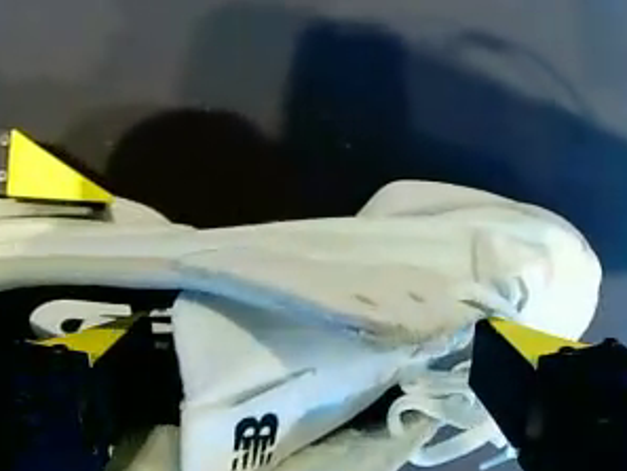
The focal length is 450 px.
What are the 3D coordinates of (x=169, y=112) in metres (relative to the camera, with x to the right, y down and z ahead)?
(-0.058, -0.048, 0.167)

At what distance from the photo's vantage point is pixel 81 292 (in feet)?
0.413

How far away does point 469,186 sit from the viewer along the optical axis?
218 millimetres

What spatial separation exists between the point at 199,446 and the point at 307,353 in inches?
1.21

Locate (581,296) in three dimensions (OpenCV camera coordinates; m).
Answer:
(0.121, 0.033, 0.177)

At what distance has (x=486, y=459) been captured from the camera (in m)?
0.245

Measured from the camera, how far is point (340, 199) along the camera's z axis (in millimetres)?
195

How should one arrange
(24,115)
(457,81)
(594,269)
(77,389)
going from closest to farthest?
(77,389) → (24,115) → (594,269) → (457,81)

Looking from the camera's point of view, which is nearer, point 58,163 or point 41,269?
point 41,269

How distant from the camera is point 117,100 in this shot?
159 mm

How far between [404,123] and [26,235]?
0.166 meters

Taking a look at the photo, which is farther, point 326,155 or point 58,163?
point 326,155

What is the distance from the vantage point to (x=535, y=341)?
95 mm

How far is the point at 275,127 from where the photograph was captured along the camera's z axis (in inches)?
7.16

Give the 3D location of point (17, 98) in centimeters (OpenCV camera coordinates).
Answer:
(-12.0, -5.0, 14.5)

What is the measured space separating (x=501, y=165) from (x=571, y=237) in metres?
0.067

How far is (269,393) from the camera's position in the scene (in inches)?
3.51

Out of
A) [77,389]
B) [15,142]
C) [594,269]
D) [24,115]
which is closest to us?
[77,389]

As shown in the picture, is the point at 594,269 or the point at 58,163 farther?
the point at 594,269

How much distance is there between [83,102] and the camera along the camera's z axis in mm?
155

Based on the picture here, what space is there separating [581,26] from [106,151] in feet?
0.987

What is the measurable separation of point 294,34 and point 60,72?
0.103 metres

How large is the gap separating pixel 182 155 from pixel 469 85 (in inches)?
5.82
